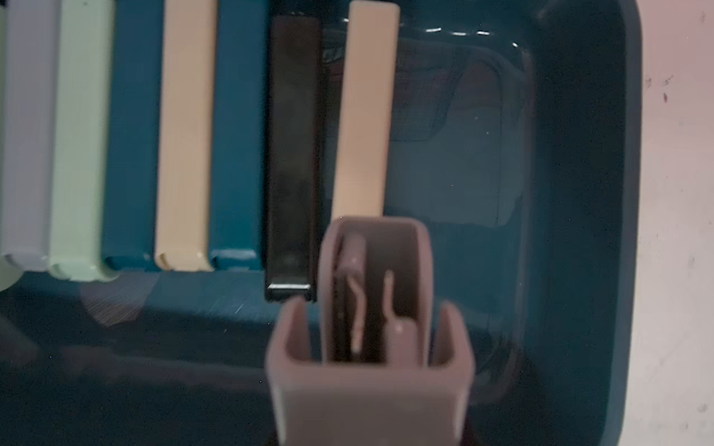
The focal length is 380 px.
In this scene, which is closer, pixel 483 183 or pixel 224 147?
pixel 224 147

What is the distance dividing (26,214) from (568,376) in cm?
28.6

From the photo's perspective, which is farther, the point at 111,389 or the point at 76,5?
the point at 111,389

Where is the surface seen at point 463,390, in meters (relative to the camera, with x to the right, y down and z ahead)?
(0.018, 0.025, 0.063)

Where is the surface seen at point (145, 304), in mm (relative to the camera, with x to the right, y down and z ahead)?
(-127, 44, 239)

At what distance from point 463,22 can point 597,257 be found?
0.14 metres

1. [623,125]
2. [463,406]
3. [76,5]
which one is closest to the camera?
[463,406]

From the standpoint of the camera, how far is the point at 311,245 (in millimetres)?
203

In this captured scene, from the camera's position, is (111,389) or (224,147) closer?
(224,147)

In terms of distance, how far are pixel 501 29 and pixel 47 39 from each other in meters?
0.25

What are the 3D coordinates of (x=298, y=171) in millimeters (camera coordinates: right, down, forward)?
(-31, -26, 201)

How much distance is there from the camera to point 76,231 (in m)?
0.21

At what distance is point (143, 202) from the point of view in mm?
205

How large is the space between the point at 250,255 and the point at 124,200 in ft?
0.24

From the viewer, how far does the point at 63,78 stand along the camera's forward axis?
0.670 feet

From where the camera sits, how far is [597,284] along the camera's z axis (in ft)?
0.55

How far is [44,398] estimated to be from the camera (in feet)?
0.74

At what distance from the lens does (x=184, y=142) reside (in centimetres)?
20.2

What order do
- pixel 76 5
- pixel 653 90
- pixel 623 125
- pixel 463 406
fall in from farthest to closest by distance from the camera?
pixel 653 90 → pixel 76 5 → pixel 623 125 → pixel 463 406

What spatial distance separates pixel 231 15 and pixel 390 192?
12.7 centimetres

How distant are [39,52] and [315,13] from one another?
0.15 metres

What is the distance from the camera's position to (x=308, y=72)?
19.6 centimetres

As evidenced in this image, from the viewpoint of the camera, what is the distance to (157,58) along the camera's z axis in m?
0.20
